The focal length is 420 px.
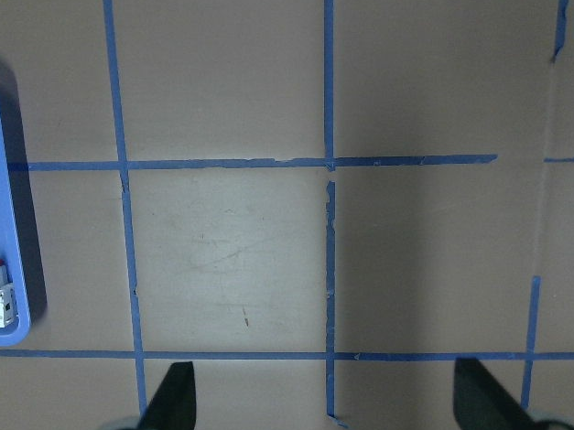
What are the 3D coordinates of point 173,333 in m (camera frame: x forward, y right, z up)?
(0.530, -0.142, -0.148)

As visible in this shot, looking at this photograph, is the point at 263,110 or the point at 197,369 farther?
the point at 197,369

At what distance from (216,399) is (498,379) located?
0.354 meters

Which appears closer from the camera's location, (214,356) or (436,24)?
(436,24)

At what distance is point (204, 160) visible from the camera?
0.489 metres

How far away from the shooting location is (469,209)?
1.591 ft

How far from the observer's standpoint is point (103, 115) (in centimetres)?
48.5

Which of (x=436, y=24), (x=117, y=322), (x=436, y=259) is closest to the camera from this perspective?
(x=436, y=24)

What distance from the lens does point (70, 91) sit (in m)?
0.482

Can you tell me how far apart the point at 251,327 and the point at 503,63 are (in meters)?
0.414

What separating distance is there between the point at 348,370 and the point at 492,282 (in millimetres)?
203

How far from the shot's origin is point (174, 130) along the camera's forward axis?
484 millimetres

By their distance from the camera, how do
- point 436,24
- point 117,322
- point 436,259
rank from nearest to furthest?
point 436,24 < point 436,259 < point 117,322

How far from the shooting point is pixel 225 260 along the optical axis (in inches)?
20.08

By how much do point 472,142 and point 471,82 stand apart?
0.210 ft

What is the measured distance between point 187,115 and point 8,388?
0.432m

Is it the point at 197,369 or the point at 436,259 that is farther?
the point at 197,369

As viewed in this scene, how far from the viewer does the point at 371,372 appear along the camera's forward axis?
0.528m

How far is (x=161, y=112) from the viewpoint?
1.579 feet

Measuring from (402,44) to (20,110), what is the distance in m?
0.436

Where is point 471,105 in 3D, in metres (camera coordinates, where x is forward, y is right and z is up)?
(0.464, 0.201, 0.120)

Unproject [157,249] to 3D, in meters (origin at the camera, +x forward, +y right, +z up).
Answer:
(0.511, -0.156, -0.041)

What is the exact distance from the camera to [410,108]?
468 mm
